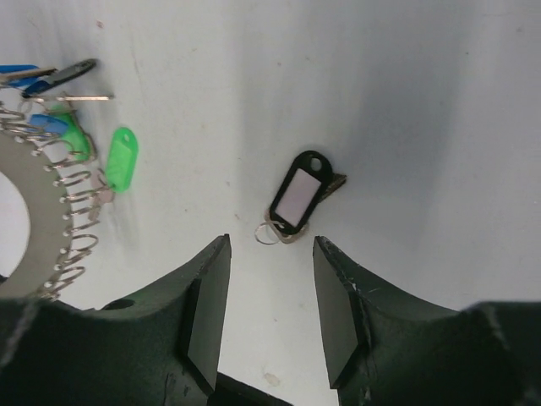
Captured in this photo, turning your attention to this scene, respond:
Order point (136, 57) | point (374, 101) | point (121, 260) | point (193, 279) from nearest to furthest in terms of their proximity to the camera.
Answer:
point (193, 279) < point (374, 101) < point (136, 57) < point (121, 260)

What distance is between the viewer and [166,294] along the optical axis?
0.083 meters

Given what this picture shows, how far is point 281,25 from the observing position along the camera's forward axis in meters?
0.149

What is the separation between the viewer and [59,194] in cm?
21.7

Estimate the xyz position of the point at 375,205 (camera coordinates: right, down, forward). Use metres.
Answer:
(0.047, 0.000, 0.155)

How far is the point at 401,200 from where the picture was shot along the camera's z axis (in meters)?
0.149

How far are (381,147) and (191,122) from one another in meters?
0.108

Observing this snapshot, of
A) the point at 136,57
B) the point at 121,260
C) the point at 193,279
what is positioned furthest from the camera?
the point at 121,260

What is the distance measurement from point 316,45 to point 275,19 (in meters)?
0.023

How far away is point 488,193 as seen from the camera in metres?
0.131

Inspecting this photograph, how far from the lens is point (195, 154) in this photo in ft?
0.647

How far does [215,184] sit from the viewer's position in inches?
7.76

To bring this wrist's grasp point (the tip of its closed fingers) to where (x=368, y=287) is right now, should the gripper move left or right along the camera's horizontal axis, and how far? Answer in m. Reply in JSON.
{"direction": "right", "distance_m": 0.026}

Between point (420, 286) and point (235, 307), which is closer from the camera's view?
point (420, 286)

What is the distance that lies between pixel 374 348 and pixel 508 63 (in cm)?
11.3

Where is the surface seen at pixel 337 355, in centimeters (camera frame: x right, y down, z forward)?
(1.8, 4.4, 9.6)

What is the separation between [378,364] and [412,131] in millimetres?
105

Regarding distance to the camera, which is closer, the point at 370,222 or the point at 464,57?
the point at 464,57

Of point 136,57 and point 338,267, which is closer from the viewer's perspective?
point 338,267

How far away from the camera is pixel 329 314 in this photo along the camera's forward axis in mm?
110

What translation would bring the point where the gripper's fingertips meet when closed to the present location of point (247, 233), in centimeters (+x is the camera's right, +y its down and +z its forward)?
(-1.5, 0.0, 4.8)

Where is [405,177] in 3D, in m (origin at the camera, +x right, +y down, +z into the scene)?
(0.057, -0.012, 0.145)

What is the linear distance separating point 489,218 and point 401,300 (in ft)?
0.271

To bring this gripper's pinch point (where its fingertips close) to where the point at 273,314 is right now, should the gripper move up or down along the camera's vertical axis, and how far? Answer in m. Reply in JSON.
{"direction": "down", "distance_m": 0.052}

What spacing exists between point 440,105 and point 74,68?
0.701 feet

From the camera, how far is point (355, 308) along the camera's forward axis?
0.076 meters

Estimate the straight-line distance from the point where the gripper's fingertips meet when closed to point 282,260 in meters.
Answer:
0.045
